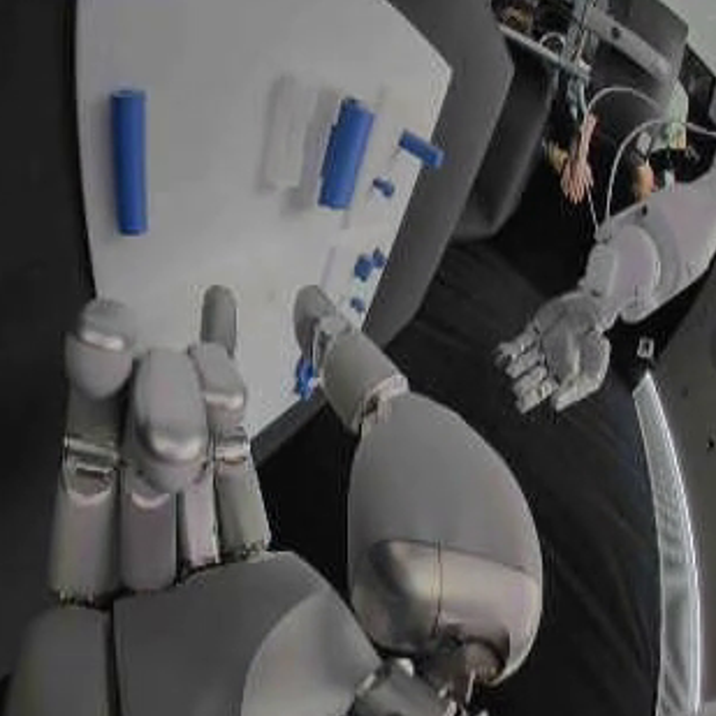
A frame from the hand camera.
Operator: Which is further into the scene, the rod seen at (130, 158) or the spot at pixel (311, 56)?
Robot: spot at pixel (311, 56)
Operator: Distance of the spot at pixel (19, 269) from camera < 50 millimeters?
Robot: No.
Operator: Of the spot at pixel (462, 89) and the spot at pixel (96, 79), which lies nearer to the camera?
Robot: spot at pixel (96, 79)
